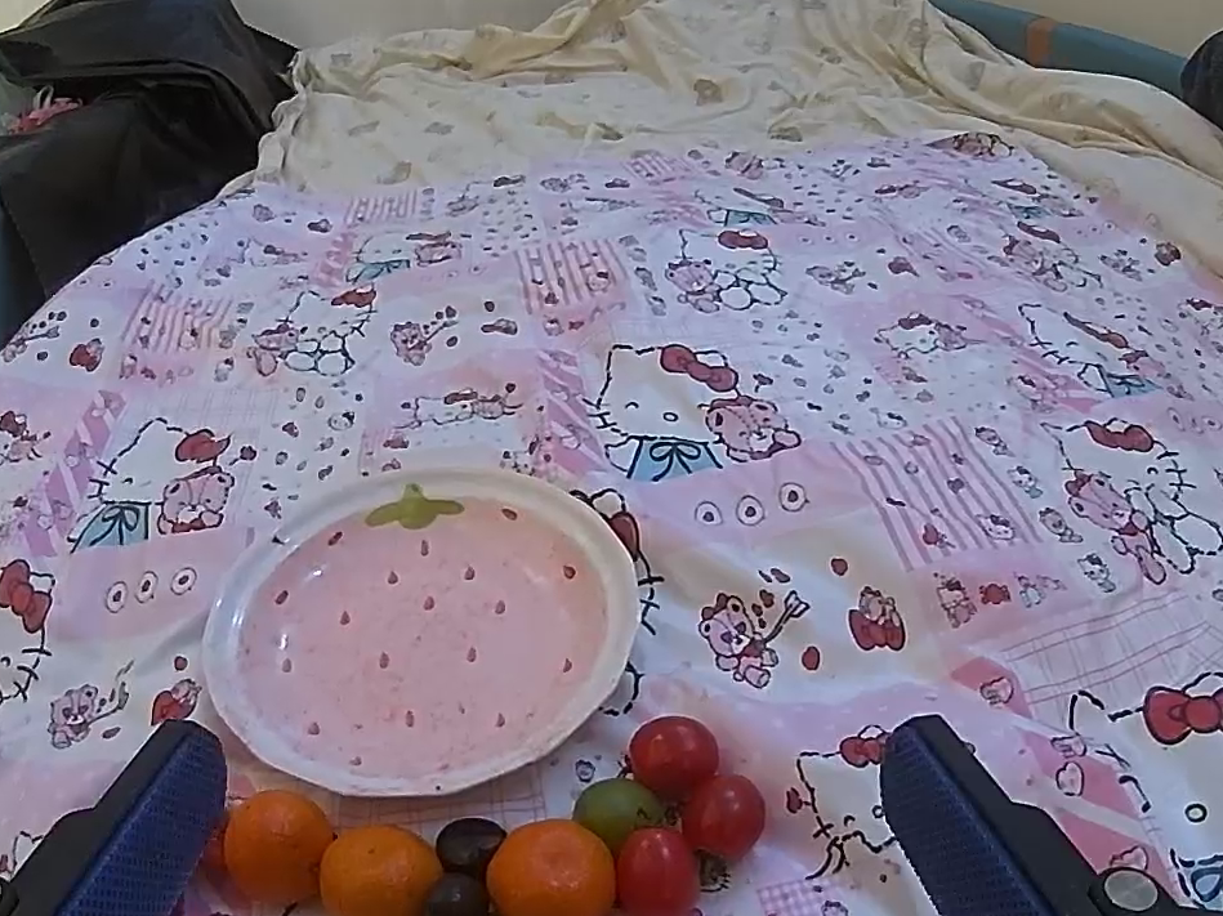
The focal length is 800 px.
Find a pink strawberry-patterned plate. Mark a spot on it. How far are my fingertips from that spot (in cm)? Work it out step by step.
Where the fingertips would meet: at (560, 717), depth: about 12.9 cm
Pink strawberry-patterned plate: at (279, 732), depth: about 31.2 cm
Ahead = object depth - fingertip depth = 31.2 - 12.9 = 18.3 cm
Right of the fingertips: about -11.7 cm
Down from the fingertips: about 6.2 cm
Total distance = sqrt(ahead^2 + right^2 + down^2) = sqrt(18.3^2 + (-11.7)^2 + 6.2^2) = 22.6 cm
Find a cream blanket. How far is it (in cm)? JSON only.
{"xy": [717, 43], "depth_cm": 124.2}
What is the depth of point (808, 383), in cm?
47.1
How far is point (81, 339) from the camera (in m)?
0.536
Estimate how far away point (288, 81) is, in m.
1.371
